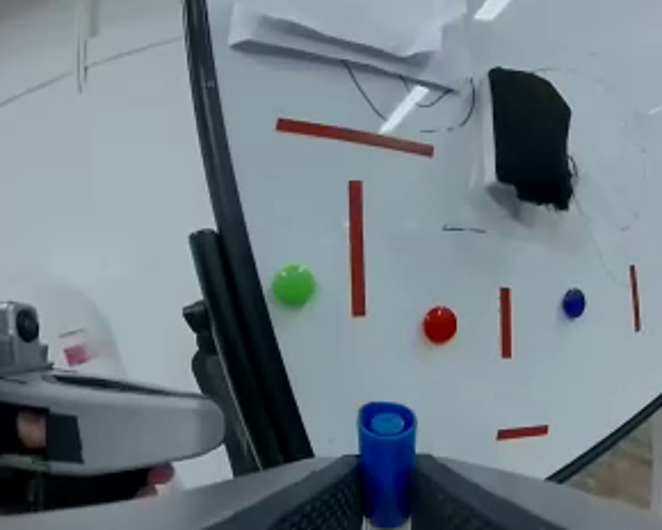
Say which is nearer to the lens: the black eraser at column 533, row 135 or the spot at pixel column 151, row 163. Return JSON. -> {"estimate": "black eraser at column 533, row 135"}
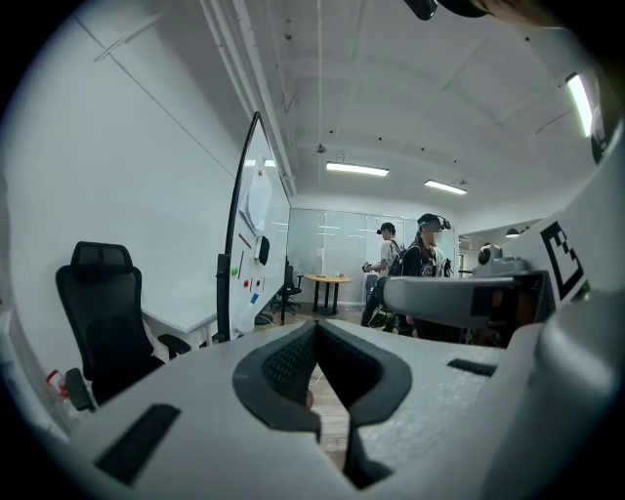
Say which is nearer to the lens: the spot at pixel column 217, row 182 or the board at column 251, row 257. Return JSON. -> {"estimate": "board at column 251, row 257"}
